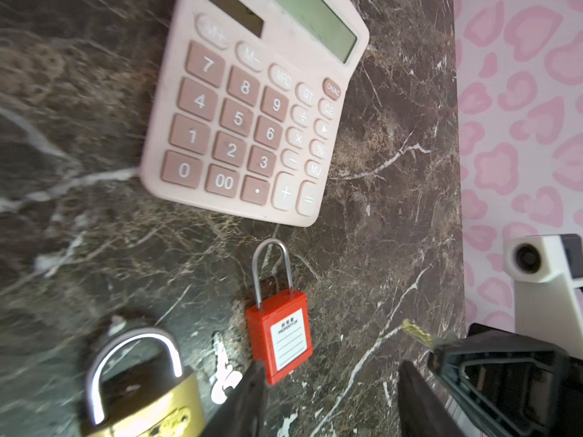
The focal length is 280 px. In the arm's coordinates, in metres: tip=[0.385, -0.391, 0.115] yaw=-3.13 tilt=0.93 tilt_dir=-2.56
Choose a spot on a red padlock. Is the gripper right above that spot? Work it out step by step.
Red padlock: pixel (278, 324)
Where the gripper would land: (192, 310)
Offset right in the picture: about 0.046 m
Offset up in the picture: about -0.016 m
Picture right, in the arm's axes = (cos(yaw), sin(yaw)) = (cos(-3.13), sin(-3.13)) = (-1.000, -0.012)
Picture up, in the arm's axes = (-sin(yaw), cos(yaw)) = (0.012, -1.000)
Move = offset right * picture right + offset up * picture up = 0.046 * (-1.000, -0.012) + (-0.016) * (0.012, -1.000) = (-0.046, 0.015) m
New position = tip + move = (0.385, -0.391) + (-0.046, 0.015) = (0.339, -0.376) m
Distance to move = sqrt((-0.046)^2 + 0.015^2) = 0.048 m
Lined up (within 0.02 m)? 0.048 >= 0.02, so no
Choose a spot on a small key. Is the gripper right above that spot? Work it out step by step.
Small key: pixel (222, 384)
Where the gripper would land: (192, 310)
Offset right in the picture: about 0.018 m
Offset up in the picture: about -0.049 m
Picture right, in the arm's axes = (cos(yaw), sin(yaw)) = (cos(-3.13), sin(-3.13)) = (-1.000, -0.012)
Picture up, in the arm's axes = (-sin(yaw), cos(yaw)) = (0.012, -1.000)
Move = offset right * picture right + offset up * picture up = 0.018 * (-1.000, -0.012) + (-0.049) * (0.012, -1.000) = (-0.019, 0.049) m
New position = tip + move = (0.385, -0.391) + (-0.019, 0.049) = (0.366, -0.342) m
Distance to move = sqrt((-0.019)^2 + 0.049^2) = 0.053 m
Lined up (within 0.02 m)? 0.053 >= 0.02, so no
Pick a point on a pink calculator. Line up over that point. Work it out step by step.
Pink calculator: pixel (267, 42)
Where the gripper would land: (192, 310)
Offset right in the picture: about 0.031 m
Offset up in the picture: about 0.146 m
Picture right, in the arm's axes = (cos(yaw), sin(yaw)) = (cos(-3.13), sin(-3.13)) = (-1.000, -0.012)
Picture up, in the arm's axes = (-sin(yaw), cos(yaw)) = (0.012, -1.000)
Move = offset right * picture right + offset up * picture up = 0.031 * (-1.000, -0.012) + 0.146 * (0.012, -1.000) = (-0.029, -0.146) m
New position = tip + move = (0.385, -0.391) + (-0.029, -0.146) = (0.356, -0.537) m
Distance to move = sqrt((-0.029)^2 + (-0.146)^2) = 0.149 m
Already lined up (within 0.02 m)? 0.149 >= 0.02, so no
